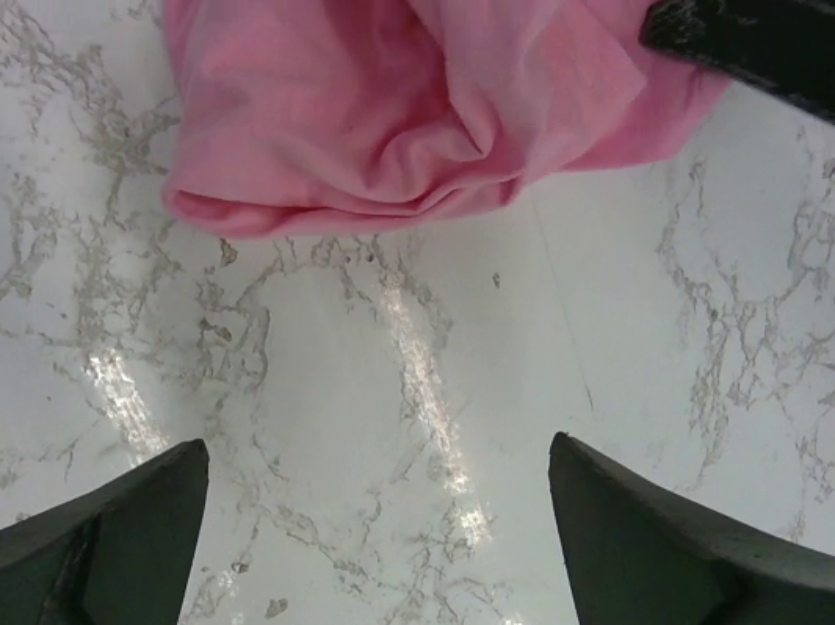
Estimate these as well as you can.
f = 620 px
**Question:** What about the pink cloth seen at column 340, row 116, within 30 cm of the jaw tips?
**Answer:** yep

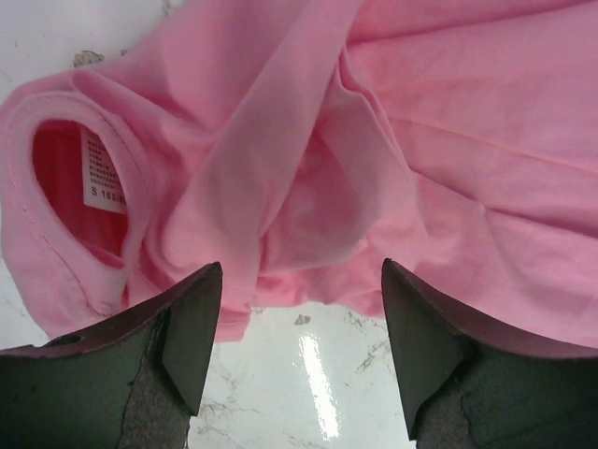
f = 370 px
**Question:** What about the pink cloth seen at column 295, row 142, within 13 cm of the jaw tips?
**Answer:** yep

